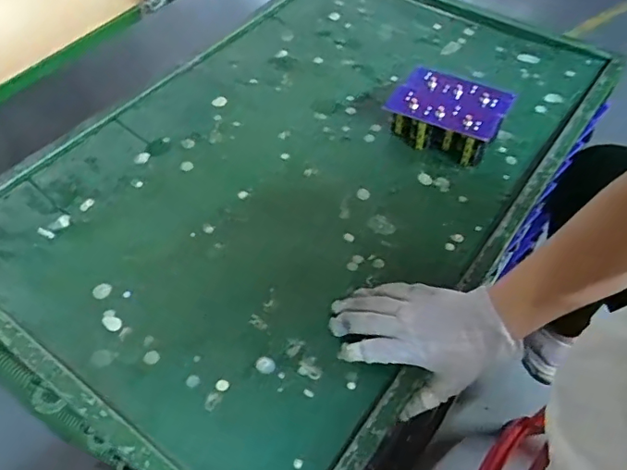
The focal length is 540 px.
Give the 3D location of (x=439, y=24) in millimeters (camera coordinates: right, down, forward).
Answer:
(216, -360, 917)

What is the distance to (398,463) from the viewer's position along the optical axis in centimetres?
121.7

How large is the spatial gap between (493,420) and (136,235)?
3.103 ft

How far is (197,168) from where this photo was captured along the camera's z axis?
0.684m

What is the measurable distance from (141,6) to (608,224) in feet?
2.001

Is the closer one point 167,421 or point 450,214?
point 167,421

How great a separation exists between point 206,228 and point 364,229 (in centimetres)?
18.5

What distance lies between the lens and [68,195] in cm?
65.2

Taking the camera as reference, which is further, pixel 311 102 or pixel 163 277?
pixel 311 102

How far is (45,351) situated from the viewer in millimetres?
517

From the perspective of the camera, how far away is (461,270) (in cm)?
58.5

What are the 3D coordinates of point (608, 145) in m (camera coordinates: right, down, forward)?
(0.454, -0.137, 0.823)

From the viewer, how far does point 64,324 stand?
1.776 feet

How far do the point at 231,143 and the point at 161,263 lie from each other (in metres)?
0.199

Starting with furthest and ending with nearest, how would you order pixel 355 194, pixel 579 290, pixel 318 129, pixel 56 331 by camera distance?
pixel 318 129
pixel 355 194
pixel 56 331
pixel 579 290

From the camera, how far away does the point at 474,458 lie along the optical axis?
1173 millimetres

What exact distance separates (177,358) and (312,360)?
13.3 centimetres

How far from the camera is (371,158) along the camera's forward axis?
699 millimetres

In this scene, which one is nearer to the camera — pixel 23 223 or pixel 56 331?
pixel 56 331

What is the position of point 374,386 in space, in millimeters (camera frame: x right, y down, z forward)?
(56, 141, 500)

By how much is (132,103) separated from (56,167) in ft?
0.461

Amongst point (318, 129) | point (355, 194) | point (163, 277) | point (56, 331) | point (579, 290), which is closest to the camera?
point (579, 290)

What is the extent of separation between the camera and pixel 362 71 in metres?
0.817
